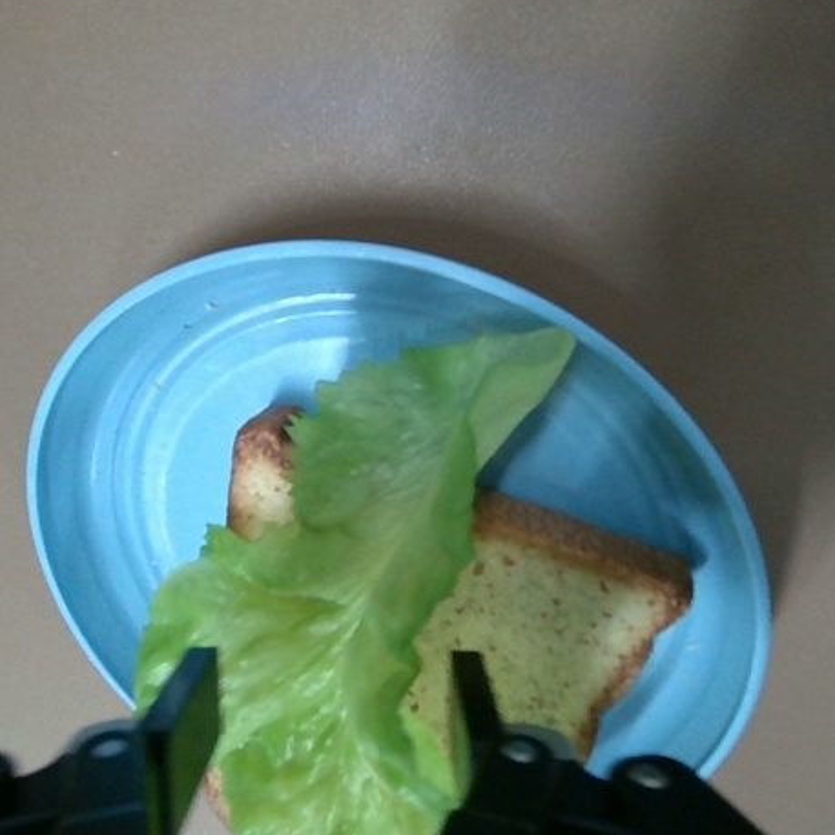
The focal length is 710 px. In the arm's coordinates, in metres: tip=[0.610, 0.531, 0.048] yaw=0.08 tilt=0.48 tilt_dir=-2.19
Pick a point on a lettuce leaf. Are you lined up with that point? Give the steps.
Lettuce leaf: at (345, 575)
Spot straight below the gripper: (337, 687)
Error right in the picture ≈ 0.001 m
Error up in the picture ≈ 0.029 m
Picture right, in the arm's axes = (cos(yaw), sin(yaw)) = (cos(0.08), sin(0.08)) = (0.997, 0.080)
Picture up, in the arm's axes = (-sin(yaw), cos(yaw)) = (-0.080, 0.997)
Move = error right * picture right + error up * picture up = 0.001 * (0.997, 0.080) + 0.029 * (-0.080, 0.997) = (-0.001, 0.029) m
Goal = tip + move = (0.610, 0.531) + (-0.001, 0.029) = (0.609, 0.560) m
Length of the move = sqrt((-0.001)^2 + 0.029^2) = 0.029 m
Lined up (within 0.02 m)? 0.029 >= 0.02, so no
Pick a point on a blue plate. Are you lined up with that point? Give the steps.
Blue plate: at (126, 465)
Spot straight below the gripper: (337, 687)
Error right in the picture ≈ -0.086 m
Error up in the picture ≈ 0.021 m
Picture right, in the arm's axes = (cos(yaw), sin(yaw)) = (cos(0.08), sin(0.08)) = (0.997, 0.080)
Picture up, in the arm's axes = (-sin(yaw), cos(yaw)) = (-0.080, 0.997)
Move = error right * picture right + error up * picture up = -0.086 * (0.997, 0.080) + 0.021 * (-0.080, 0.997) = (-0.087, 0.014) m
Goal = tip + move = (0.610, 0.531) + (-0.087, 0.014) = (0.523, 0.545) m
Length of the move = sqrt((-0.087)^2 + 0.014^2) = 0.088 m
Lined up (within 0.02 m)? 0.088 >= 0.02, so no
